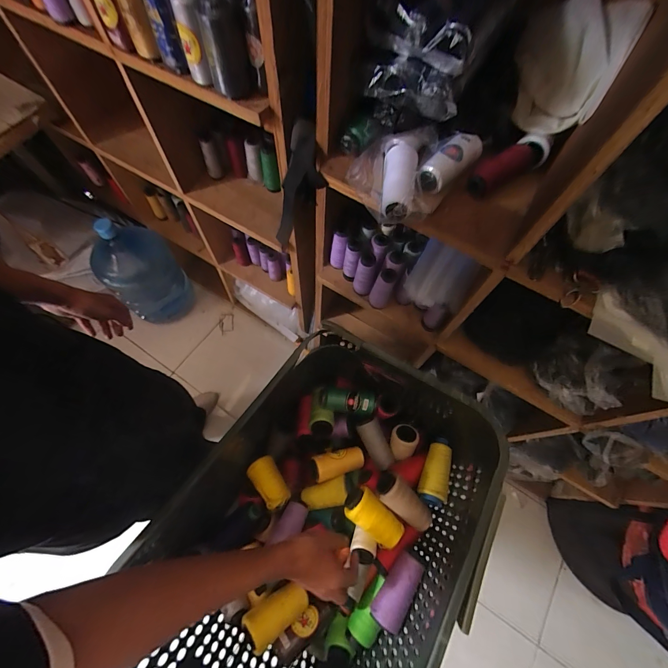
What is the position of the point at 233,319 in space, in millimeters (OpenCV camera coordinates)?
(-450, -66, 1418)

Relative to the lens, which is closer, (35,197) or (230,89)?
(230,89)

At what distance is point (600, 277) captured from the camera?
42.4cm

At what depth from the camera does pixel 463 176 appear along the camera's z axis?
0.47 m

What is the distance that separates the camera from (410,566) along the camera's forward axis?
51.5 cm

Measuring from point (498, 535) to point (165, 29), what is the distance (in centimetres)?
156.5

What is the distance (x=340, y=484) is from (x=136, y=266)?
3.381 ft

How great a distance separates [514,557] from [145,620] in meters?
1.24

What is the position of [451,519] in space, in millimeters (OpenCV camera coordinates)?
(201, 317, 540)

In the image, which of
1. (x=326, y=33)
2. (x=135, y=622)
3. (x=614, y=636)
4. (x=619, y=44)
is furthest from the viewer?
(x=614, y=636)

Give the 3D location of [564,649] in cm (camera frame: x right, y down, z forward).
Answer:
(71.9, 98.6, 98.7)

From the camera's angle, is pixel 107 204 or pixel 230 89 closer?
pixel 230 89

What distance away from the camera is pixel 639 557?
75.4 centimetres

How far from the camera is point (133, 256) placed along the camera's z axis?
43.65 inches

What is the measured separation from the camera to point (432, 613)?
455 millimetres

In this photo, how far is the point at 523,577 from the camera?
1.08 metres

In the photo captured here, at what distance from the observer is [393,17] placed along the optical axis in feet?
1.19

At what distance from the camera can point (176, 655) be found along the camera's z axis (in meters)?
0.45

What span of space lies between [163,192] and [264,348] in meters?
0.68

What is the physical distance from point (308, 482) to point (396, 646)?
0.28m

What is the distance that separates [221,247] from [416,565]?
3.385 feet

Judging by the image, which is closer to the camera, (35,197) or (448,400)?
(448,400)

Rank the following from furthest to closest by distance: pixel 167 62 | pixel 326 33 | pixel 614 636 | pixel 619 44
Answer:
pixel 614 636 > pixel 167 62 > pixel 619 44 > pixel 326 33
